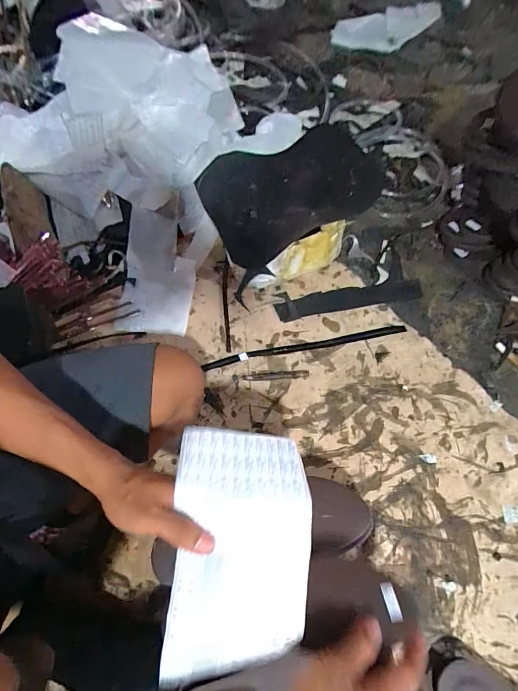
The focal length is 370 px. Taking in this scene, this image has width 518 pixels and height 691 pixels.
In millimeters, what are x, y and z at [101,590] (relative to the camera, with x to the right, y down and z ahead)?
(-214, 334, 445)

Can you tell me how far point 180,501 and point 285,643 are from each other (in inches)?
6.42

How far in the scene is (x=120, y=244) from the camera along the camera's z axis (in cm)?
70.8

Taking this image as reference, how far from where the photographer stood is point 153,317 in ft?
2.112

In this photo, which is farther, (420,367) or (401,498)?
(420,367)

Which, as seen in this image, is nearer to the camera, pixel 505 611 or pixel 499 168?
pixel 505 611

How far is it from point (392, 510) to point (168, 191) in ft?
2.156

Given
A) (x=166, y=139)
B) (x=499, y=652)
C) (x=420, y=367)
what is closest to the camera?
(x=499, y=652)

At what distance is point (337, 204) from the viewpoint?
1.847 feet

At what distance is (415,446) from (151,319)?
18.55 inches

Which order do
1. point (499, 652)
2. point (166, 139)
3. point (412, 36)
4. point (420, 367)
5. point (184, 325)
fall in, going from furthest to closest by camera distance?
point (412, 36), point (166, 139), point (184, 325), point (420, 367), point (499, 652)

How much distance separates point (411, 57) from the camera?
880 millimetres

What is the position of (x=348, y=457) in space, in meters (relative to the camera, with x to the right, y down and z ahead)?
(0.132, 0.172, 0.516)

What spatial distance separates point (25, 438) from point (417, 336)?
0.553 m

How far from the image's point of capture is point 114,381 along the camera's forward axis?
0.437 m

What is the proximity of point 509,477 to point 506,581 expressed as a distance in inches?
5.42

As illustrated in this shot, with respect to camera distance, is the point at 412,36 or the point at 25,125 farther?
the point at 412,36

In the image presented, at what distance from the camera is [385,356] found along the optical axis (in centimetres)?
59.0

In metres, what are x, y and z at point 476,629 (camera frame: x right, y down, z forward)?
(0.278, 0.366, 0.407)

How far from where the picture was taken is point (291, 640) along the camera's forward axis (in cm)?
29.0

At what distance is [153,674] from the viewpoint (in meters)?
0.392

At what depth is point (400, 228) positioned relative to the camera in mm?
711

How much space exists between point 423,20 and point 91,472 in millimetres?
1154
